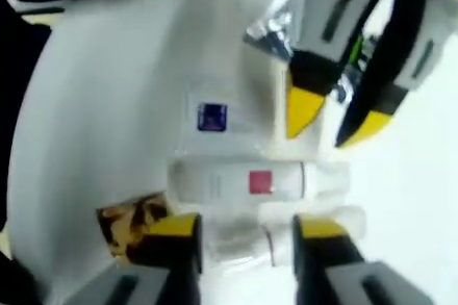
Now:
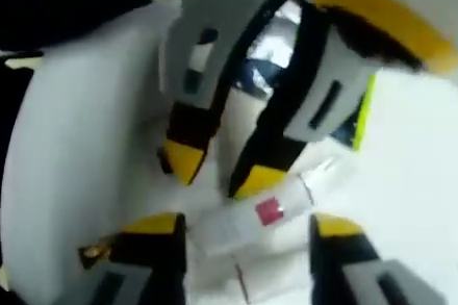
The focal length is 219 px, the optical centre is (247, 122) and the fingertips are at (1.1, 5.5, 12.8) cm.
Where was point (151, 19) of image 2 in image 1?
out of view
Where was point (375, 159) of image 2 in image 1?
[377, 156]
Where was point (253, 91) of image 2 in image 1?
[284, 55]
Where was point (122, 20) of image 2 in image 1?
out of view
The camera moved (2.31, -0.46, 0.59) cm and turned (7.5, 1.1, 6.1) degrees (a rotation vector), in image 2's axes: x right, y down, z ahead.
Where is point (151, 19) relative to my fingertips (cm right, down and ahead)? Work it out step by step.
Same point in image 1: out of view, so can't triangulate
Estimated depth ≈ 19.9 cm
Right of the camera ≈ -10.3 cm
Down from the camera ≈ -11.0 cm
From the fingertips = (right, down, depth) - fingertips = (-10.3, -11.0, 19.9) - (1.1, 5.5, 12.8) = (-11.4, -16.5, 7.1) cm
Between the fingers? no
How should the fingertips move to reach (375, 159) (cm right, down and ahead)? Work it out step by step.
Same point in image 1: (377, 156)
Lens distortion: too large to triangulate
Estimated depth ≈ 18.1 cm
Right of the camera ≈ 12.2 cm
Down from the camera ≈ 3.6 cm
From the fingertips = (right, down, depth) - fingertips = (12.2, 3.6, 18.1) - (1.1, 5.5, 12.8) = (11.1, -1.9, 5.3) cm
Between the fingers? no
